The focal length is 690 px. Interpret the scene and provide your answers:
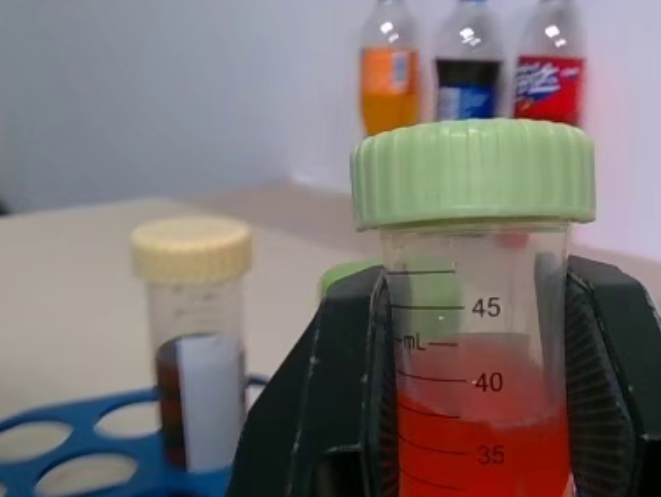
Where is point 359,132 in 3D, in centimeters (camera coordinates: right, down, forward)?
(3.7, -13.9, 83.8)

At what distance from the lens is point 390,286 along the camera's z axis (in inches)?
3.72

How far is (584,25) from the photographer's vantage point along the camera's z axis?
62.4 centimetres

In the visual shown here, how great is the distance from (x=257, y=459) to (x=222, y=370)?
5.67 inches

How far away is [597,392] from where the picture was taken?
0.072 meters

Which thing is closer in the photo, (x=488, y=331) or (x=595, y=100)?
(x=488, y=331)

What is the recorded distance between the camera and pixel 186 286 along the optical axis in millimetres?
196

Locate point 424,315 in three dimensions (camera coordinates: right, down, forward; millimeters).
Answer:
(12, 9, 90)

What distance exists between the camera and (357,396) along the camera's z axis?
2.71 inches

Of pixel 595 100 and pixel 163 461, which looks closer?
pixel 163 461

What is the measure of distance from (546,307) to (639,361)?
0.065 ft

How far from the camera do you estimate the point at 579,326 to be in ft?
0.273

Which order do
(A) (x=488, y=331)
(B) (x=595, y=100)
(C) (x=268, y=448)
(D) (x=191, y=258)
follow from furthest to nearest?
(B) (x=595, y=100), (D) (x=191, y=258), (A) (x=488, y=331), (C) (x=268, y=448)

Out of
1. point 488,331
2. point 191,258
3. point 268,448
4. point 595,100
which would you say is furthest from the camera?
point 595,100

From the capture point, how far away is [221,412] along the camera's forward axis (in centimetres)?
21.0

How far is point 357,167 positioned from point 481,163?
19 mm

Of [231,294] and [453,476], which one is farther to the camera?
[231,294]

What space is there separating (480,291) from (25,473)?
0.596 ft

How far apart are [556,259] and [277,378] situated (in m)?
0.039

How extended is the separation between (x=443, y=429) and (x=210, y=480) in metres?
0.137

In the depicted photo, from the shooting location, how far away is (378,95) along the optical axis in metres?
0.735

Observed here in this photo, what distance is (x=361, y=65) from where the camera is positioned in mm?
745

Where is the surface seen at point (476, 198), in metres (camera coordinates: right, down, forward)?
(0.017, -0.006, 0.078)
